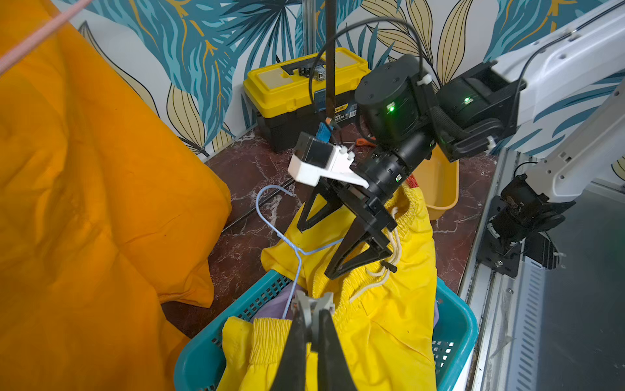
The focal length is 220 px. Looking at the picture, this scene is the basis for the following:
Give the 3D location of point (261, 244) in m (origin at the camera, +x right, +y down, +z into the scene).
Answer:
(-0.115, 0.106, 0.497)

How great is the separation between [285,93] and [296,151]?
0.385m

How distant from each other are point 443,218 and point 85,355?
2.170 feet

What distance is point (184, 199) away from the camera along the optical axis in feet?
1.321

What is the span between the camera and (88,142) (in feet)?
0.794

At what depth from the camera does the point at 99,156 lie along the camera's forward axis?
0.277 meters

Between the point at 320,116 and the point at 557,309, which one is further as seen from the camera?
the point at 320,116

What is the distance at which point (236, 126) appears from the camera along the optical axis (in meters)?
0.748

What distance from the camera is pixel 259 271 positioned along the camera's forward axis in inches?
18.07

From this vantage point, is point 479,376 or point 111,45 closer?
point 479,376

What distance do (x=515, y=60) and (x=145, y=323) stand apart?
55.8 cm

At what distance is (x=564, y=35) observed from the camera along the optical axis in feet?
0.728

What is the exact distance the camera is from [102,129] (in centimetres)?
27.5

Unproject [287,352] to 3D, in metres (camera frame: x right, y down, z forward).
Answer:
(-0.008, 0.047, 0.070)

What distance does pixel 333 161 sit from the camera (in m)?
0.229

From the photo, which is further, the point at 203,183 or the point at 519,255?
the point at 519,255

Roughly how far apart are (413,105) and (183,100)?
0.581 metres
